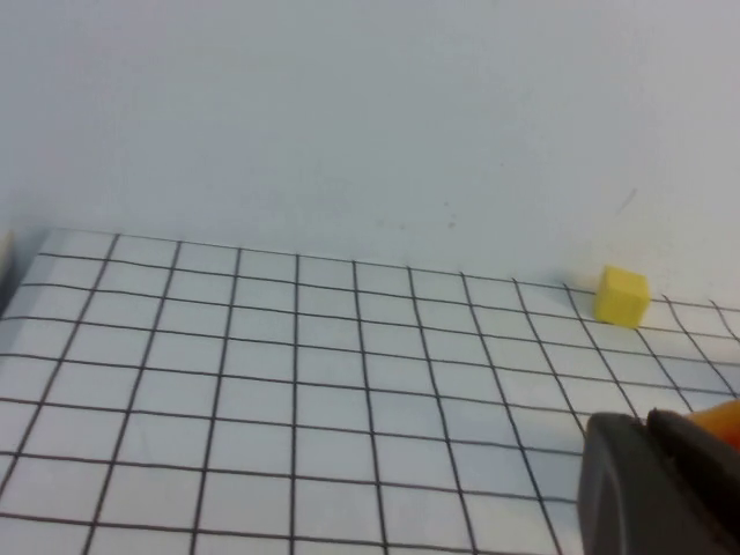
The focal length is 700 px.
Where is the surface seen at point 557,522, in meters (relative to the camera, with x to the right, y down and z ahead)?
(0.115, 0.147, 0.439)

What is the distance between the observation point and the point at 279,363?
0.52 metres

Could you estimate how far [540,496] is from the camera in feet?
1.49

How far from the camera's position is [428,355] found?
56.3 centimetres

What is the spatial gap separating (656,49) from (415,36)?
7.51 inches

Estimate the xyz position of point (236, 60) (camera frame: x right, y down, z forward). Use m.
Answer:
(-0.106, -0.174, 0.549)

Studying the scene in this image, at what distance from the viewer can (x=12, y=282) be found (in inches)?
23.94

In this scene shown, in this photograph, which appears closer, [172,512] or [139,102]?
[172,512]

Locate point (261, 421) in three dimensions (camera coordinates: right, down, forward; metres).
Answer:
(-0.073, 0.091, 0.465)

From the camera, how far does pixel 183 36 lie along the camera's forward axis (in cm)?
53.7

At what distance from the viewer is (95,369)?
0.48m

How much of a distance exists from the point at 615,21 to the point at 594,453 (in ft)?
1.69

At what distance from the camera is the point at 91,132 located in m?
0.58

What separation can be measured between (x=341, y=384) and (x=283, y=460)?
8.8 centimetres

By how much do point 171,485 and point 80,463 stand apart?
55 mm

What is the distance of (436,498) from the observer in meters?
0.44

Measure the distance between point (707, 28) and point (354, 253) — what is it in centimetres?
34.0

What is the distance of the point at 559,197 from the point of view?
2.062 ft

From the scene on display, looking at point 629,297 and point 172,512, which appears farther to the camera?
point 629,297

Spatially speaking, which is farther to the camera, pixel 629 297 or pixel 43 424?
pixel 629 297

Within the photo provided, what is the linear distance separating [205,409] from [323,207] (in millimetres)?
228
